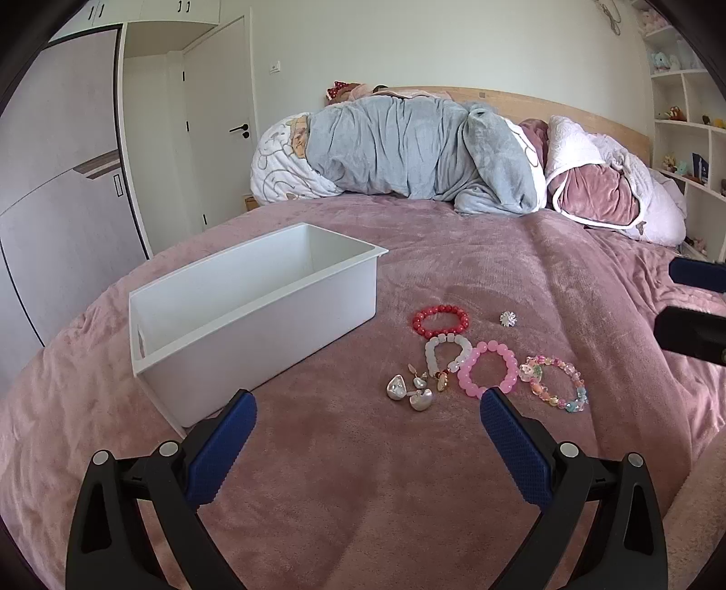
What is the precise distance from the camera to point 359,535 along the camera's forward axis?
0.485 feet

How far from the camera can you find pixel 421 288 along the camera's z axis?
0.411 meters

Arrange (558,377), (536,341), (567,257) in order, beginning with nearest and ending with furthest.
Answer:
(558,377) → (536,341) → (567,257)

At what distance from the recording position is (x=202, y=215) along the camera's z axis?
221.5 centimetres

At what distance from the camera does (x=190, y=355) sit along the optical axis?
19.7 cm

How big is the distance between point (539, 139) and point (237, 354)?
108.2 centimetres

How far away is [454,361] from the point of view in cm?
26.4

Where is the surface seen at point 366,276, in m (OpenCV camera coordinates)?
(0.001, -0.043, 0.323)

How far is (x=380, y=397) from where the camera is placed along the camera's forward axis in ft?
0.819

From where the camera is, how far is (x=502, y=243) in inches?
20.12

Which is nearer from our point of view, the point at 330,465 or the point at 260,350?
the point at 330,465

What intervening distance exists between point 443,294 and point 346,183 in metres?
0.744

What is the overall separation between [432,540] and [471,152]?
0.888 m

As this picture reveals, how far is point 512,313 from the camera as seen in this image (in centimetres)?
31.4

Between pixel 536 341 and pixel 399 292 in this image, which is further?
pixel 399 292

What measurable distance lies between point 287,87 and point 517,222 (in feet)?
5.458

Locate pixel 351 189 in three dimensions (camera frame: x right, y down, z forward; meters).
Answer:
(-0.055, -0.473, 0.997)
